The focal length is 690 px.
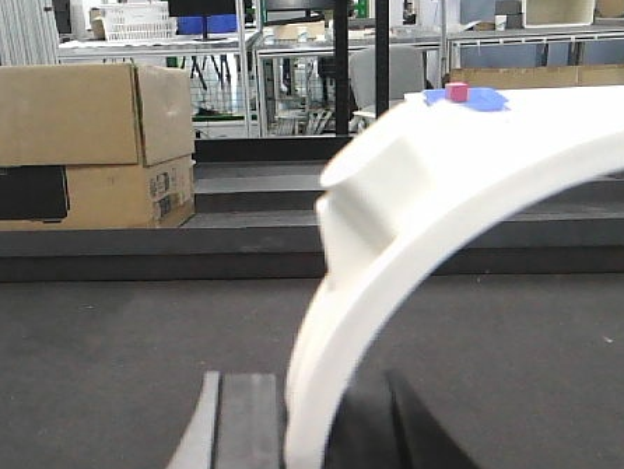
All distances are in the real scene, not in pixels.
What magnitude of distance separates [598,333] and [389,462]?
0.737 metres

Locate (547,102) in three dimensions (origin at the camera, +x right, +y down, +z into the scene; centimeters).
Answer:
(3.2, -1.8, 9.4)

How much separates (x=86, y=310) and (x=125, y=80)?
0.295 m

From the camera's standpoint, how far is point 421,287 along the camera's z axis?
883mm

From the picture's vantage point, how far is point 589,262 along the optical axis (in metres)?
0.898

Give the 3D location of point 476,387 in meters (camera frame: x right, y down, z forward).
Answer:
(0.158, 0.147, 0.674)

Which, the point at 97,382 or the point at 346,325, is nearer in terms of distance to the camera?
the point at 346,325

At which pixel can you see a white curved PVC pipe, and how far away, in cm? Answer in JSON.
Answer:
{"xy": [442, 189], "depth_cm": 8.1}

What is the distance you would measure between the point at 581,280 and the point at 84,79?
0.676 m

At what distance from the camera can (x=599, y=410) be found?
63.3 cm

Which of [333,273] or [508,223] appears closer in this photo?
[333,273]

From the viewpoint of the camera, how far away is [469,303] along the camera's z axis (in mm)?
838

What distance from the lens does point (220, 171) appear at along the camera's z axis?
163.0 centimetres

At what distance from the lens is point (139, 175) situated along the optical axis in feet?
3.027

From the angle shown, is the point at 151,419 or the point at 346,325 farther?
the point at 151,419

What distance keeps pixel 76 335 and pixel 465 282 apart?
481 millimetres

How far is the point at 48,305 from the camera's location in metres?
0.889

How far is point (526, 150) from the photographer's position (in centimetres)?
7.9
